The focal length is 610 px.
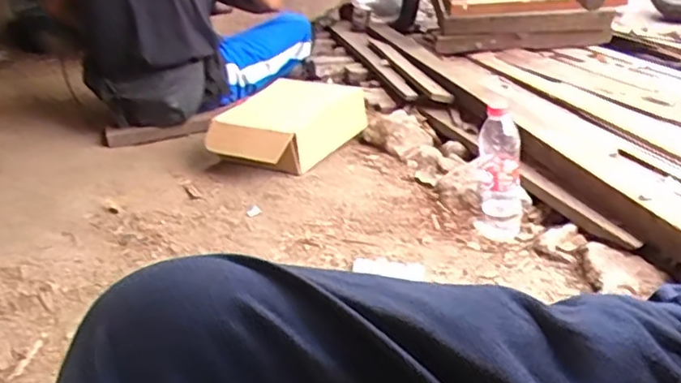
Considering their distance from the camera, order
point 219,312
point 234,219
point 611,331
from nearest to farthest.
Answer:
point 219,312
point 611,331
point 234,219

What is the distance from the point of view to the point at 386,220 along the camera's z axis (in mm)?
1123

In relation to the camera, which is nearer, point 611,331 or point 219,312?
point 219,312

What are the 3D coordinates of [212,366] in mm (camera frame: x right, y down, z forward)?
(-56, 77, 268)

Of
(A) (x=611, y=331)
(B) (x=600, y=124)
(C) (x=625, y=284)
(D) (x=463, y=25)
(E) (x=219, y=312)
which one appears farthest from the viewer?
(D) (x=463, y=25)

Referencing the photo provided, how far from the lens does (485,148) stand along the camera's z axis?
100.6 cm

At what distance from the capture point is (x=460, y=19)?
189.2 centimetres

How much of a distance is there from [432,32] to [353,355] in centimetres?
230.1

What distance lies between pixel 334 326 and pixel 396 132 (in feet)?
3.75

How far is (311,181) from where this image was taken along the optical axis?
4.269 feet

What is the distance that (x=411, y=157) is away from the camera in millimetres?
1336

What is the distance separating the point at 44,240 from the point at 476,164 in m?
0.81

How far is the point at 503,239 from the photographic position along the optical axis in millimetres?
1028

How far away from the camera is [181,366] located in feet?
0.88

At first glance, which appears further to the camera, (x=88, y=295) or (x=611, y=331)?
(x=88, y=295)

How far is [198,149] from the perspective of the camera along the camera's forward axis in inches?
61.46

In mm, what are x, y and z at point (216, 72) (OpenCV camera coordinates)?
(-327, -314, 1607)

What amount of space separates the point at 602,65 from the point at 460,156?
75.1 cm

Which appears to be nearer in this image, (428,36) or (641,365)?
(641,365)

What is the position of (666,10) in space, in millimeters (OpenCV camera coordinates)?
(1181, -657, 2206)

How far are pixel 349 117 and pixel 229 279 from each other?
1163 mm

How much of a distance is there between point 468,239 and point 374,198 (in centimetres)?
23.8

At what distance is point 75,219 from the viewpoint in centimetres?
118.0
